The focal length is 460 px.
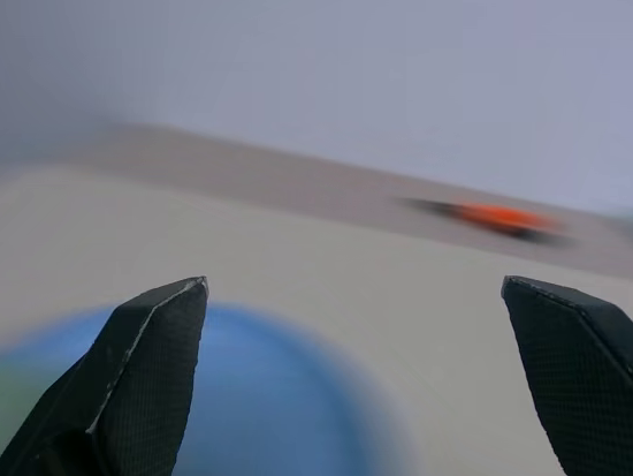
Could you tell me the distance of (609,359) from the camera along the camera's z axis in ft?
0.217

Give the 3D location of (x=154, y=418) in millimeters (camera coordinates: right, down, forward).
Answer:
(-26, 29, 71)

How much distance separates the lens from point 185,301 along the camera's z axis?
3.52 inches

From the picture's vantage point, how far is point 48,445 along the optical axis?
0.055 metres

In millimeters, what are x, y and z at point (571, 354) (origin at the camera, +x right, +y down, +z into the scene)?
(43, 19, 74)

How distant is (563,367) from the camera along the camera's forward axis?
76 millimetres

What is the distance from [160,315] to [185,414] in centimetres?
2.4

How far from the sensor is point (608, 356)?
6.6cm

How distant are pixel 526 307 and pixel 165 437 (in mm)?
73

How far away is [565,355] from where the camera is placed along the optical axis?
76mm

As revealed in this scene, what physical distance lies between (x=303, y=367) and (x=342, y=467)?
0.064m

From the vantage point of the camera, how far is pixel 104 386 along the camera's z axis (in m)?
0.060

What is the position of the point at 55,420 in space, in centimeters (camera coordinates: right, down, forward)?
(-3.4, 2.4, 5.7)

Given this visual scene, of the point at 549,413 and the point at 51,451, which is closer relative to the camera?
the point at 51,451

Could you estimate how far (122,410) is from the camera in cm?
6.2

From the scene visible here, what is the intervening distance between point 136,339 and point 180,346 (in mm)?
18

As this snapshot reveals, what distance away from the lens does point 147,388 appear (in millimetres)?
69

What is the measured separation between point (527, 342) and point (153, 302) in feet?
0.241

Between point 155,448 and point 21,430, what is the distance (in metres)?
0.020

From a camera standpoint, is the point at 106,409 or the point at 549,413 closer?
the point at 106,409
